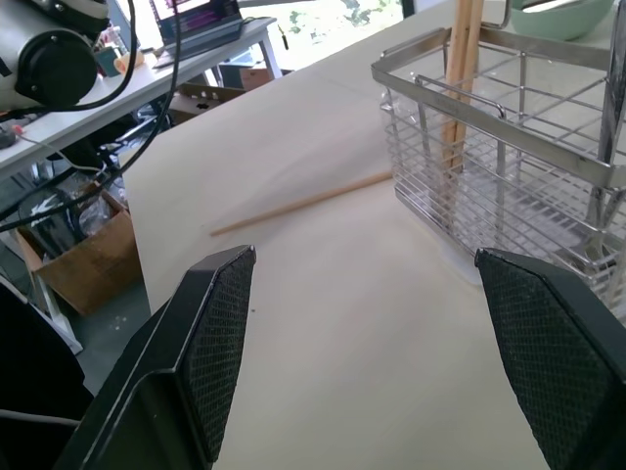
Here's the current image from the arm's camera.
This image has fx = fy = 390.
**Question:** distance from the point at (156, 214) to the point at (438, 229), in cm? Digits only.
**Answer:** 35.8

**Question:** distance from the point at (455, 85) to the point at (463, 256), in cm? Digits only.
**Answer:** 13.2

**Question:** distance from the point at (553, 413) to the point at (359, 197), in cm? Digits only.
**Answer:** 34.4

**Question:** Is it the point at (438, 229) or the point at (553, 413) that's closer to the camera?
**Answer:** point at (553, 413)

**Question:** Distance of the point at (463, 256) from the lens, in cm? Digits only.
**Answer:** 29.5

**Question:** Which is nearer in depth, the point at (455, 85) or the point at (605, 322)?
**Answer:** point at (605, 322)

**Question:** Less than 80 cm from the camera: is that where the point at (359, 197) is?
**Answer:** yes

